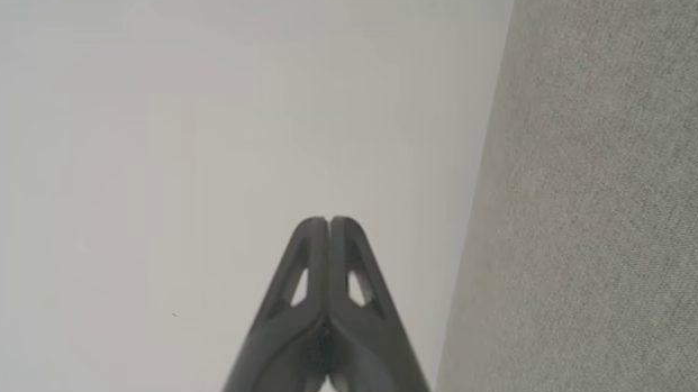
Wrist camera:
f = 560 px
lens-to-spot at pixel (382, 16) distance - 508 millimeters.
the spot at pixel (347, 40) distance from lens - 516 millimeters.
distance the spot at pixel (694, 38) to the spot at pixel (73, 135) - 506 millimeters.
farther of the spot at pixel (297, 63) and the spot at pixel (694, 38) - The spot at pixel (297, 63).
depth reading for the spot at pixel (73, 135) - 518 millimeters.
range to the spot at pixel (613, 71) - 224 millimeters.
Euclidean distance the spot at pixel (613, 71) to the spot at pixel (551, 206) - 83 millimeters.
estimated depth of the spot at pixel (551, 206) - 286 millimeters.
